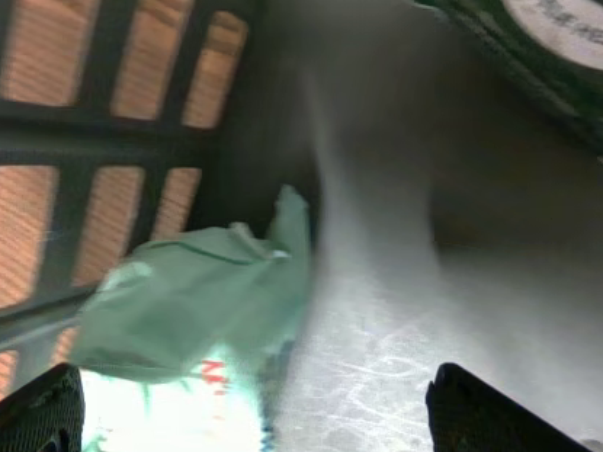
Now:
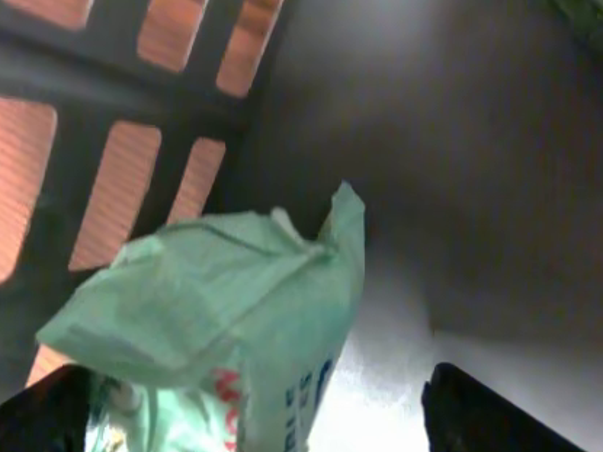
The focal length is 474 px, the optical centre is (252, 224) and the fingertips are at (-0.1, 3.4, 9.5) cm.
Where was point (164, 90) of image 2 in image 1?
[141, 136]
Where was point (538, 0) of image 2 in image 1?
[452, 31]
